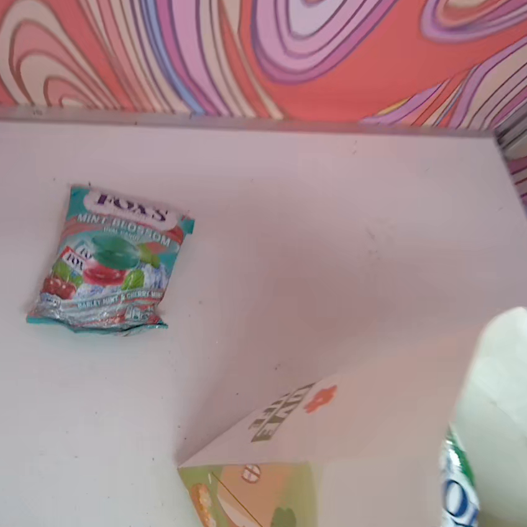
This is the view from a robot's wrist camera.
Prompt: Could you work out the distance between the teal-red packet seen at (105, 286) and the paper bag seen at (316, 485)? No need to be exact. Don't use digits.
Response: twenty-seven centimetres

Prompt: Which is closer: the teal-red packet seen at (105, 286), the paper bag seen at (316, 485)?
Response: the paper bag

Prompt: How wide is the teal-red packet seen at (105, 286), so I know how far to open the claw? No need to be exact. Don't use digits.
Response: eleven centimetres

